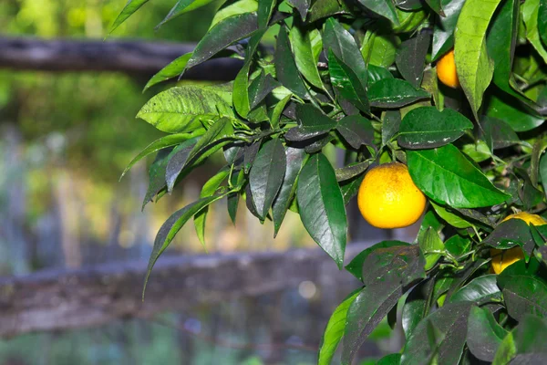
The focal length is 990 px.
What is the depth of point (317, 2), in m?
0.975
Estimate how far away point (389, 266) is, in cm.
97.2
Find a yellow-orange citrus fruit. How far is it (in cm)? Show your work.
Pixel: (390, 197)
Opposite edges: (366, 172), (414, 222)
Size in the image = √((414 − 366)² + (222 − 172)²) = 69 px
Actual size ≈ 6.9 cm
Distance from the camera = focal length × actual size / size in the image = 990 × 6.9 / 69 = 99.0 cm
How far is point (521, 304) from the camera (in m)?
0.919
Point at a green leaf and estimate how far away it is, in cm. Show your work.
Pixel: (323, 206)
Opposite edges: (311, 157), (338, 266)
Size in the image = √((338 − 311)² + (266 − 157)²) = 112 px
Actual size ≈ 11.0 cm
Distance from the camera = focal length × actual size / size in the image = 990 × 11.0 / 112 = 97.2 cm
